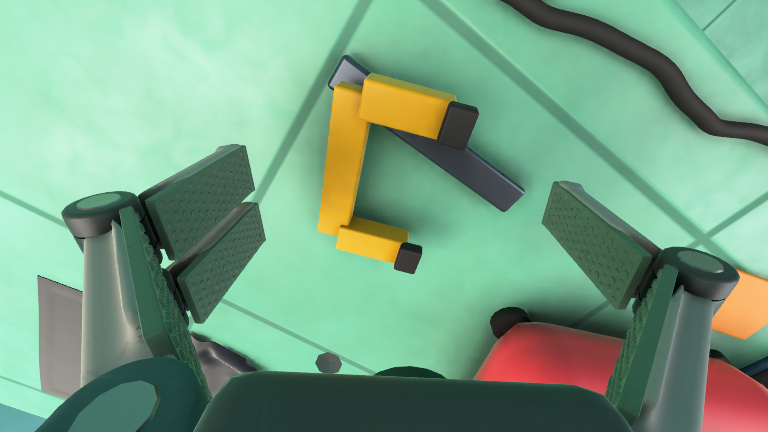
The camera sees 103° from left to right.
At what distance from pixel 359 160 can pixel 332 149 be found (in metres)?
0.02

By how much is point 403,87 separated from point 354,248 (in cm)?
11.6

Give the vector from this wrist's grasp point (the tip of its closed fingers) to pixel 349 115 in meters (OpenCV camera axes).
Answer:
(-0.028, -0.047, -0.003)

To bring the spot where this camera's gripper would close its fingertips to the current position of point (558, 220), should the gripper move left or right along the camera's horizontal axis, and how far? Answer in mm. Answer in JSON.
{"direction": "right", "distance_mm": 82}

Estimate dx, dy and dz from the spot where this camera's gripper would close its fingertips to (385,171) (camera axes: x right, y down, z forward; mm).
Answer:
(-8, -23, 51)

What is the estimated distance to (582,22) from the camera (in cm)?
16.8

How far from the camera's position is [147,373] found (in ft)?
0.16

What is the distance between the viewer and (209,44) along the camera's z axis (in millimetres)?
192

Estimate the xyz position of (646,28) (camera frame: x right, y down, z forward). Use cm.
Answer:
(15.0, -10.7, 17.6)

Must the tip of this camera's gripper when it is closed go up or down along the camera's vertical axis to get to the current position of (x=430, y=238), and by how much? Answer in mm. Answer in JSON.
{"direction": "down", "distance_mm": 28}

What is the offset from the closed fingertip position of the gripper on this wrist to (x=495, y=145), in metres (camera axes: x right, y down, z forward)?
(0.068, -0.039, 0.037)

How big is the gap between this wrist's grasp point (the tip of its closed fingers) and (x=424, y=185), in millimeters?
60

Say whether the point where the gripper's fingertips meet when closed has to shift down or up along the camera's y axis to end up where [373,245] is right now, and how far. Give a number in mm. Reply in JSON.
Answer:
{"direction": "down", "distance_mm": 31}

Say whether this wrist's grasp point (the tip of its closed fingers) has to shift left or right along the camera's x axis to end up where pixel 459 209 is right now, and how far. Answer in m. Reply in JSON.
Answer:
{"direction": "right", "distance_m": 0.050}

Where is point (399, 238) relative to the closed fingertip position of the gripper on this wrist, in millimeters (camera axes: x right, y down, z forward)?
(2, 26, 45)

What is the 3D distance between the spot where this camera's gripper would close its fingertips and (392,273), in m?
0.11

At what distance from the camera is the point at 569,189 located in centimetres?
15.5

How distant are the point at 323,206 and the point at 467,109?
0.366ft

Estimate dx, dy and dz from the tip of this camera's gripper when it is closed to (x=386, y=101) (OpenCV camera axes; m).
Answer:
(-0.007, -0.051, -0.014)

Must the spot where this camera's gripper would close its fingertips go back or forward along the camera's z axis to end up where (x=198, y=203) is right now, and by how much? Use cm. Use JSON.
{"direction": "back", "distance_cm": 4.8}
